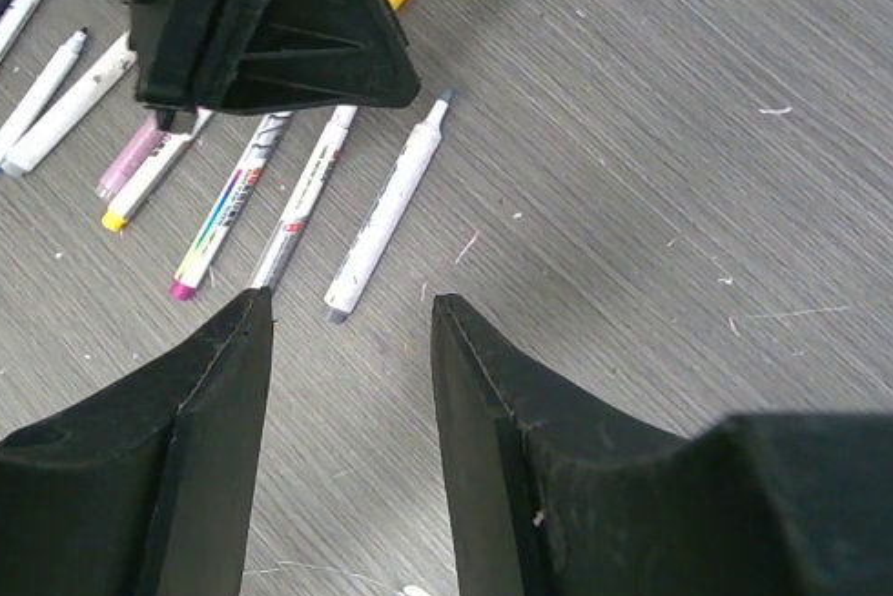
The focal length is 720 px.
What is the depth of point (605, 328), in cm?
29.3
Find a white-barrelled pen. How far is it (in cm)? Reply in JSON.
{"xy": [92, 86], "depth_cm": 33.1}
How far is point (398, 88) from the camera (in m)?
0.25
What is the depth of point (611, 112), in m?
0.30
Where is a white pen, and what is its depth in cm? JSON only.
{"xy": [392, 203], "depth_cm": 30.6}
